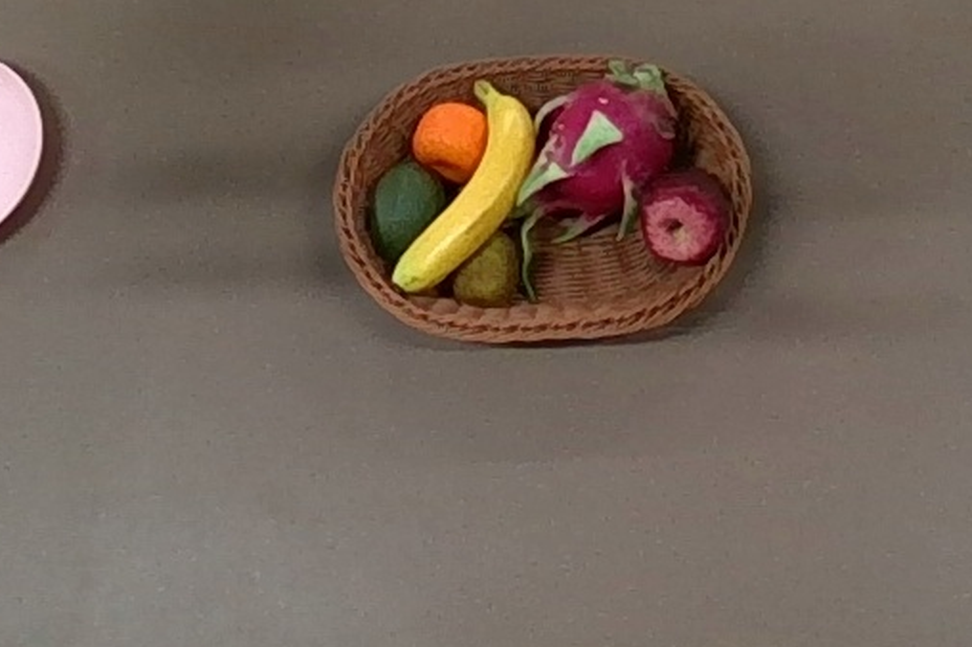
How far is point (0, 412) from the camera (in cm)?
106.9
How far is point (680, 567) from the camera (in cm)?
101.5
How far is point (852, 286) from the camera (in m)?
1.098
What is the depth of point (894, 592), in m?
1.003
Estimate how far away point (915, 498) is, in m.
1.030
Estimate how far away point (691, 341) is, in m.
1.078
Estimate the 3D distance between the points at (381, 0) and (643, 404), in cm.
45.2
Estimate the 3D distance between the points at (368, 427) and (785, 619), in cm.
37.3
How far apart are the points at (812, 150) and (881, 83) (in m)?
0.092
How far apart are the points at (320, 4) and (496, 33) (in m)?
0.171
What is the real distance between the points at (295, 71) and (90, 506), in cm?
41.3
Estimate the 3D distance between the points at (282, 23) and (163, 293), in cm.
27.3
